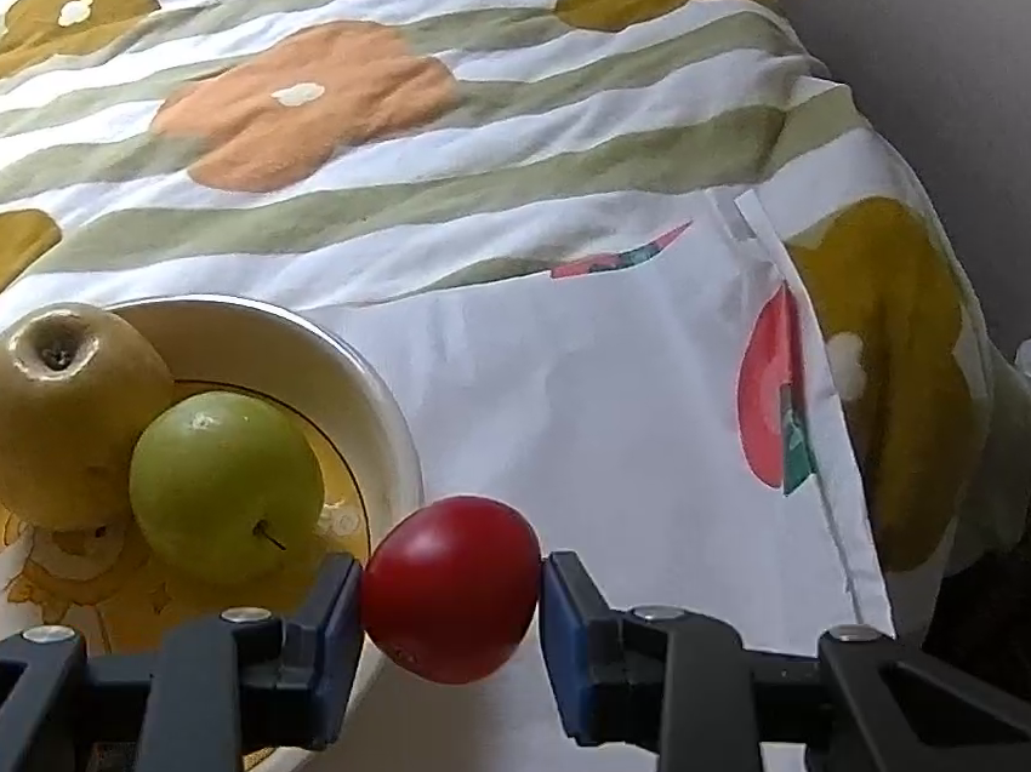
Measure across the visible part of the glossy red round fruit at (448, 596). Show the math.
Physical span ≈ 3.0 cm
Endpoints: (401, 666), (508, 507)
Span in the image = sqrt((508 - 401)^2 + (666 - 507)^2) = 192 px
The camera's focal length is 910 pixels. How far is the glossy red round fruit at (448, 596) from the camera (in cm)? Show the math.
Distance from the camera = focal length * physical span / span in the image = 910 * 3.0 / 192 = 14.2 cm
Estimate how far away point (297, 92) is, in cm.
82.2
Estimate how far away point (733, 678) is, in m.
0.083
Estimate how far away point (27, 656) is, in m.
0.085
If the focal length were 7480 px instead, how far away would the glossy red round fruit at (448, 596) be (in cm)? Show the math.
Distance from the camera = focal length * physical span / span in the image = 7480 * 3.0 / 192 = 116.9 cm
